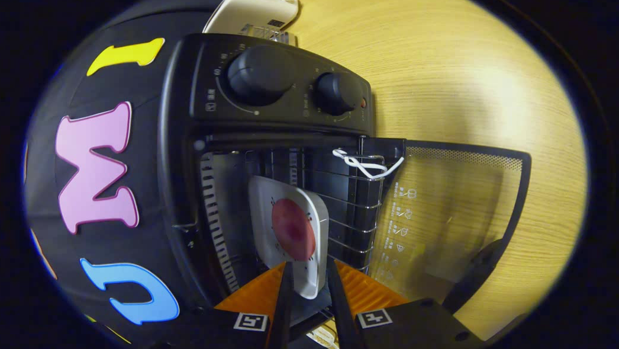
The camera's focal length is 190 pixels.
Query: is the spot at pixel (224, 74) further away than 18 cm from cam
A: Yes
B: No
Result: B
Query: The spot at pixel (291, 157) is it farther from camera than the spot at pixel (208, 227)?
A: Yes
B: No
Result: A
Query: Which is further off, the spot at pixel (369, 318) or the spot at pixel (393, 74)?
A: the spot at pixel (393, 74)
B: the spot at pixel (369, 318)
Result: A
Query: How far apart are the spot at pixel (445, 182) and the spot at pixel (380, 278) in real space, point to point?
A: 16 cm
B: 9 cm
C: 5 cm
D: 3 cm
Result: A
